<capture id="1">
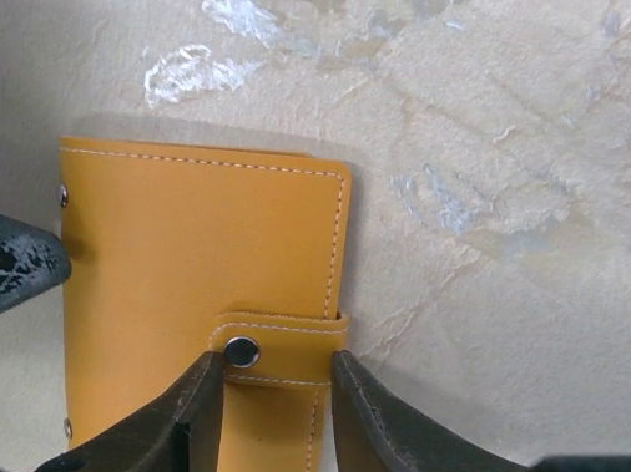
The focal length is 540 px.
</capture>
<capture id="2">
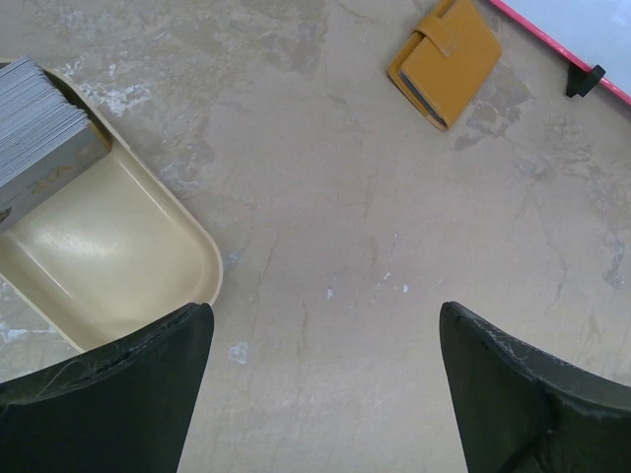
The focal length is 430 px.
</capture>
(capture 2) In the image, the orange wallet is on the right.
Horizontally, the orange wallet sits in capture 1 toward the left.
